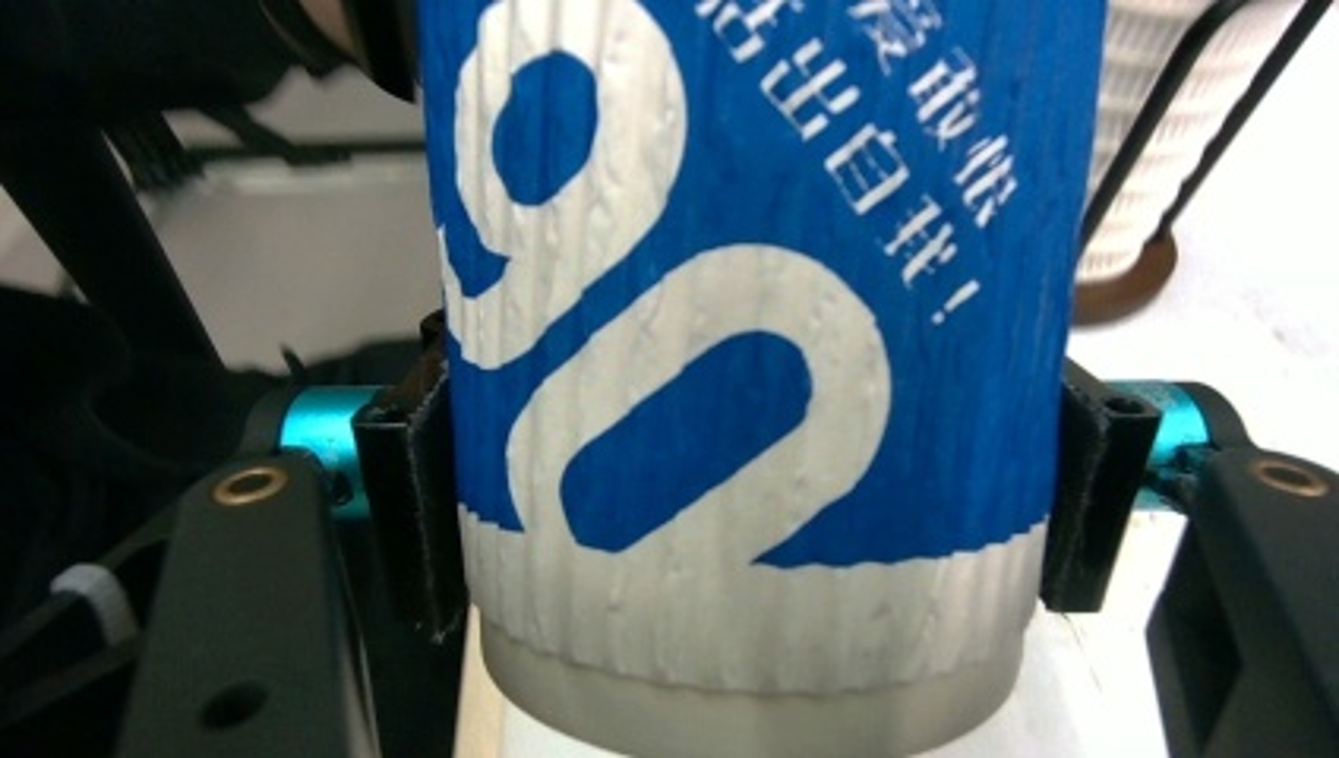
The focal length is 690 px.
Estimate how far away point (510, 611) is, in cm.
7.6
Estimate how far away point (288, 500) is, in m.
0.07
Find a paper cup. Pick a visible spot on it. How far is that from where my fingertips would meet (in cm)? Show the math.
Where the fingertips would meet: at (724, 418), depth ≈ 11.2 cm
Paper cup: at (759, 184), depth ≈ 5.9 cm
Forward = object depth - fingertip depth = 5.9 - 11.2 = -5.3 cm
Right of the fingertips ≈ -0.1 cm
Down from the fingertips ≈ -2.3 cm
Straight-line distance = √(forward² + right² + down²) = √((-5.3)² + (-0.1)² + (-2.3)²) = 5.8 cm
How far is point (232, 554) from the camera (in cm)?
6.2
